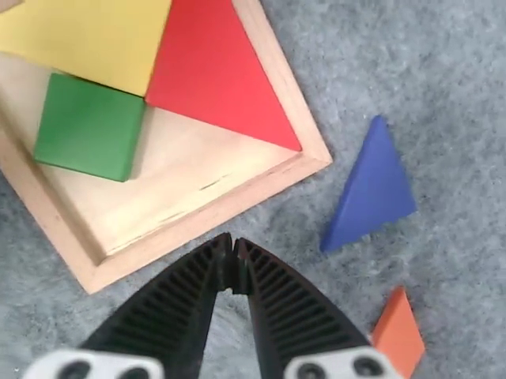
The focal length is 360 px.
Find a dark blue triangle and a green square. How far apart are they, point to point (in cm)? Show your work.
Dark blue triangle: at (376, 197), depth ≈ 16.5 cm
Green square: at (92, 121), depth ≈ 14.2 cm
Difference in the image plane ≈ 12.4 cm
Depth difference = 16.5 - 14.2 = 2.3 cm
Distance = sqrt(difference in the image plane^2 + depth difference^2) = sqrt(12.4^2 + 2.3^2) = 12.6 cm
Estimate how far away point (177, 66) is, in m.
0.14
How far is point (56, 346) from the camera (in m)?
0.16
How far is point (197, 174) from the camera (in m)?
0.16
